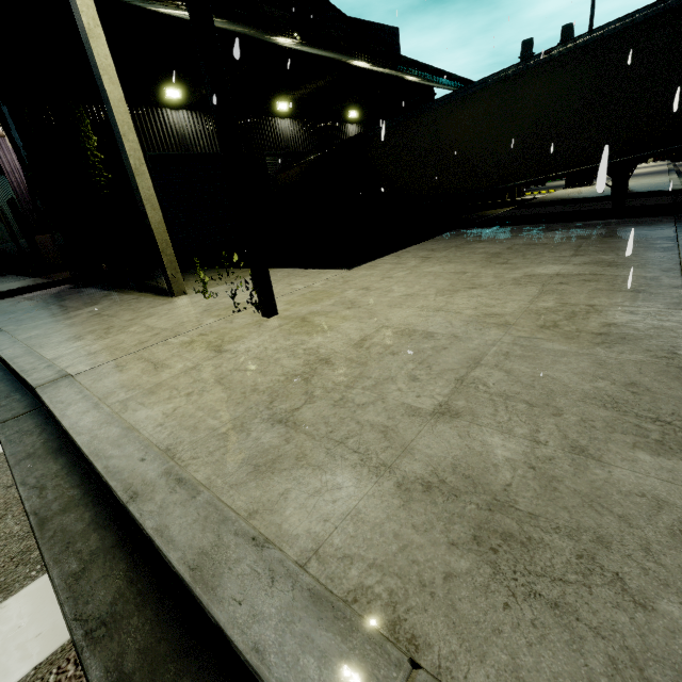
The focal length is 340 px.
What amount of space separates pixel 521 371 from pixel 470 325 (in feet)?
3.37

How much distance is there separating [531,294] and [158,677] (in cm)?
454

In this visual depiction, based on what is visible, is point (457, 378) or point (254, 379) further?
point (254, 379)

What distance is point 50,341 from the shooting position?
5.24 meters

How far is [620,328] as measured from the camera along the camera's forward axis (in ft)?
9.83

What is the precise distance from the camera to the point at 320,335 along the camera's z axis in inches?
153

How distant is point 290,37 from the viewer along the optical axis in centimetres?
1002

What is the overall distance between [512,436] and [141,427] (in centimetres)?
260

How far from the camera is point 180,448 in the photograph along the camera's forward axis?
2.30m

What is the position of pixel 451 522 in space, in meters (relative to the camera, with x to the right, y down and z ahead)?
(0.49, 0.81, 1.52)

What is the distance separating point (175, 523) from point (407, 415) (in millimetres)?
1459

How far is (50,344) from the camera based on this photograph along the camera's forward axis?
5078 mm

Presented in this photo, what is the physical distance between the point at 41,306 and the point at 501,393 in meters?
10.5

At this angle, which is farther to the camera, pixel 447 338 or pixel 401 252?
pixel 401 252

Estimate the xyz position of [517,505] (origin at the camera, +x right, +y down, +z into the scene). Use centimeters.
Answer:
(80, 75, 155)

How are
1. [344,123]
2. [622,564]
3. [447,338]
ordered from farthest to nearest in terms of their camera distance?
[344,123]
[447,338]
[622,564]

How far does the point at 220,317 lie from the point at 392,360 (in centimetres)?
317

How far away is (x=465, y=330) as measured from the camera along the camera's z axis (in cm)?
343

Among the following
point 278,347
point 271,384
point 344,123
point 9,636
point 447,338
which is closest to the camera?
point 9,636

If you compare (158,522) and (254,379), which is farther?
(254,379)

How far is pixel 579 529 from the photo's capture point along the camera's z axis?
1408 mm

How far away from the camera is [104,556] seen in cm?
183

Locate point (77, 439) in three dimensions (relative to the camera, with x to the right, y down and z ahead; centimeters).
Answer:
(-196, 73, 254)
